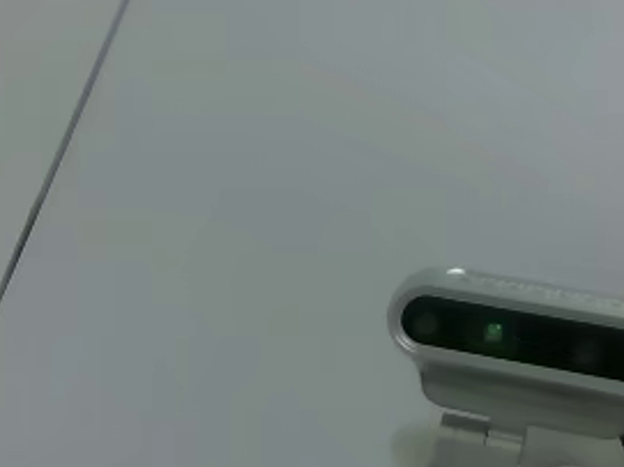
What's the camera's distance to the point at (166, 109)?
~883 millimeters
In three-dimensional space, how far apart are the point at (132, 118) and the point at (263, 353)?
~171 millimeters
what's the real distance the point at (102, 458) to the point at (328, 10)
~312 millimeters
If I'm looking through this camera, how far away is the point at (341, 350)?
~858 millimeters
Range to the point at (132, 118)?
~884 millimeters
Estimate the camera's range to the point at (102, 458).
~863 millimeters
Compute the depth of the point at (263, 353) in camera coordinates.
~862 millimeters
